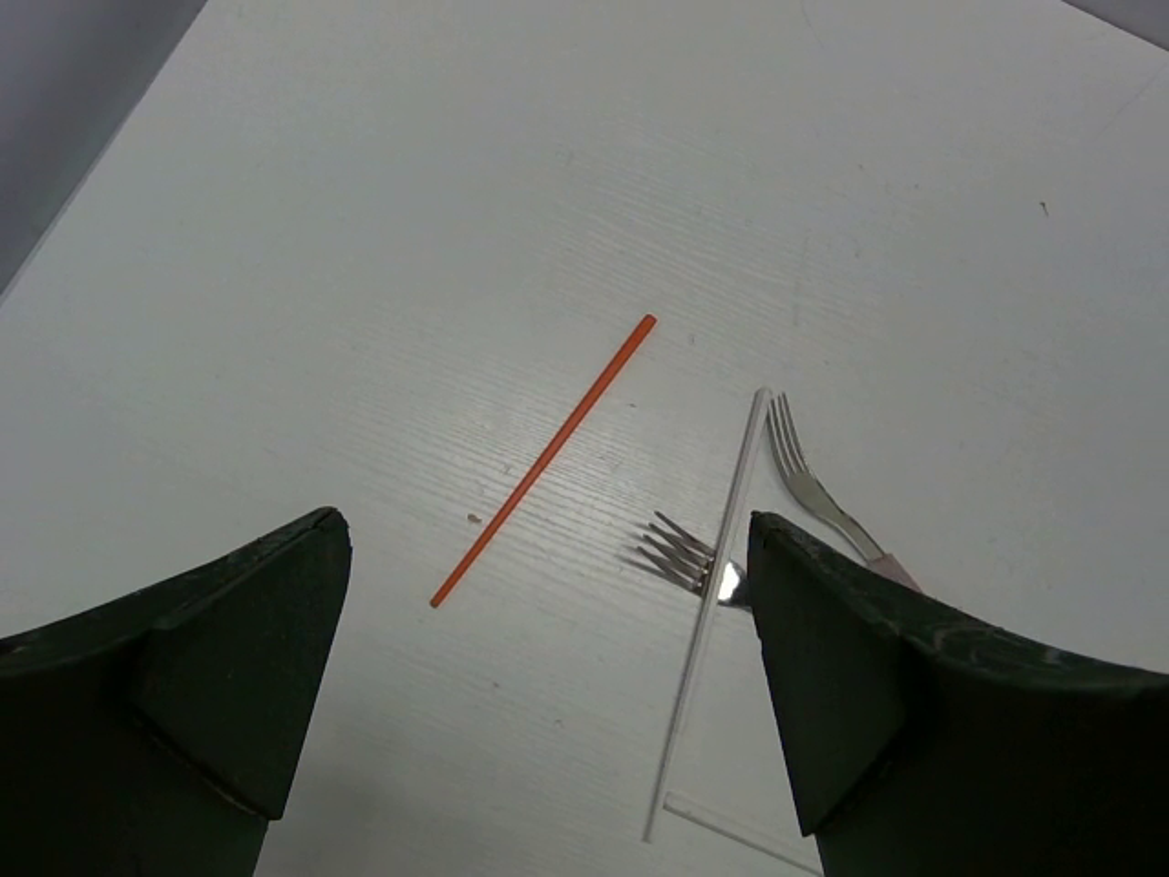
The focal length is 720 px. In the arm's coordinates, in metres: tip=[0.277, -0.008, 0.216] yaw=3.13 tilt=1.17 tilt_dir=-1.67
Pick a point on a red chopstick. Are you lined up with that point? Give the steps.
Red chopstick: at (647, 324)
Going straight down, the gripper lands at: (480, 594)
Gap right in the image ≈ 0.084 m
Gap up in the image ≈ 0.145 m
Image right, in the arm's axes = (cos(yaw), sin(yaw)) = (cos(3.13), sin(3.13)) = (-1.000, 0.012)
Image up, in the arm's axes = (-sin(yaw), cos(yaw)) = (-0.012, -1.000)
Move = gap right * image right + gap up * image up = 0.084 * (-1.000, 0.012) + 0.145 * (-0.012, -1.000) = (-0.086, -0.144) m
New position = tip + move = (0.277, -0.008) + (-0.086, -0.144) = (0.191, -0.152) m
Length of the move = sqrt((-0.086)^2 + (-0.144)^2) = 0.168 m
Lined up (within 0.02 m)? 0.168 >= 0.02, so no
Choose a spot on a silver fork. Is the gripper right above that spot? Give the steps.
Silver fork: at (800, 483)
Going straight down, the gripper lands at: (480, 594)
Gap right in the image ≈ 0.167 m
Gap up in the image ≈ 0.060 m
Image right, in the arm's axes = (cos(yaw), sin(yaw)) = (cos(3.13), sin(3.13)) = (-1.000, 0.012)
Image up, in the arm's axes = (-sin(yaw), cos(yaw)) = (-0.012, -1.000)
Move = gap right * image right + gap up * image up = 0.167 * (-1.000, 0.012) + 0.060 * (-0.012, -1.000) = (-0.168, -0.058) m
New position = tip + move = (0.277, -0.008) + (-0.168, -0.058) = (0.109, -0.066) m
Length of the move = sqrt((-0.168)^2 + (-0.058)^2) = 0.178 m
Lined up (within 0.02 m)? 0.178 >= 0.02, so no
